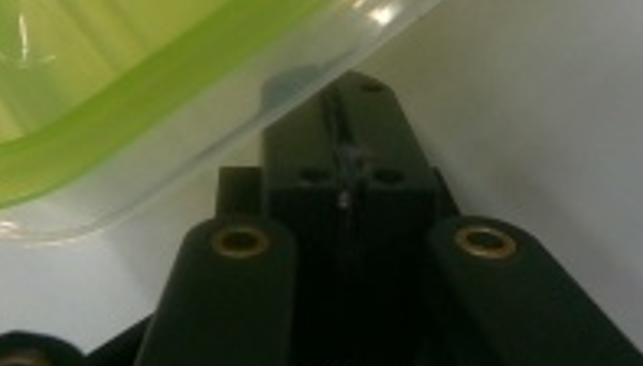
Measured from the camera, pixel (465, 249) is 0.072 meters away.
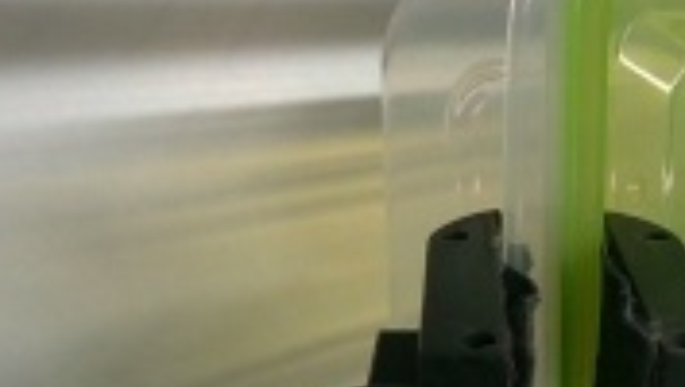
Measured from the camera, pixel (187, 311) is 0.172 meters away.
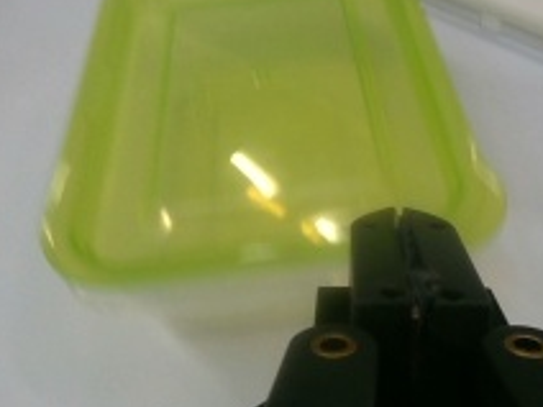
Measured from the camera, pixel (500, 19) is 0.242 meters away.
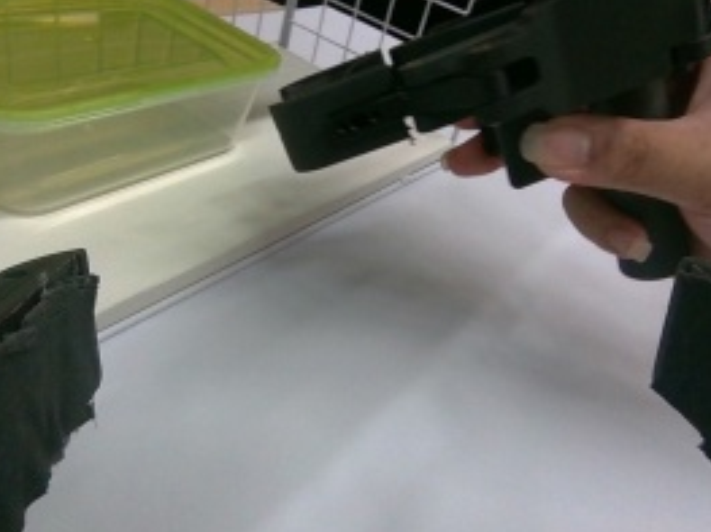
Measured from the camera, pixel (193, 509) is 0.169 meters away.
